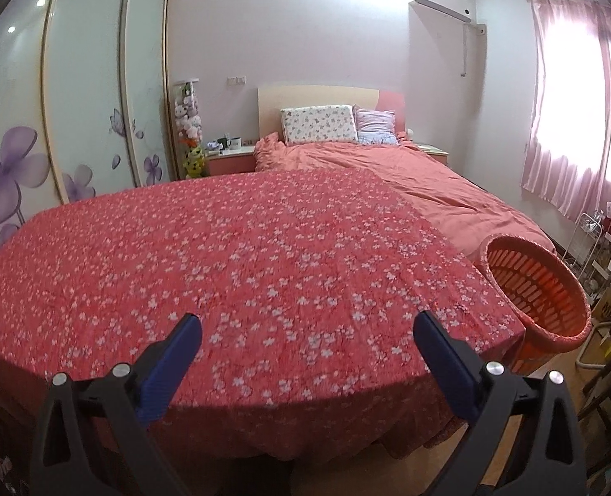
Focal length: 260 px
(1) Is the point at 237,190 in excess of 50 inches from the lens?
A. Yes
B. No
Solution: B. No
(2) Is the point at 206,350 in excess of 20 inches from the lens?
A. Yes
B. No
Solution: B. No
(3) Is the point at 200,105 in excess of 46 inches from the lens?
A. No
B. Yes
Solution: B. Yes
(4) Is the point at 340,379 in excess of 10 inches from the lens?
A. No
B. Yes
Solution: A. No
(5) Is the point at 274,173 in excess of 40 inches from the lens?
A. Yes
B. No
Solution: B. No
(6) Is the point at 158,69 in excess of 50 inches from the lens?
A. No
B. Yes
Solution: B. Yes
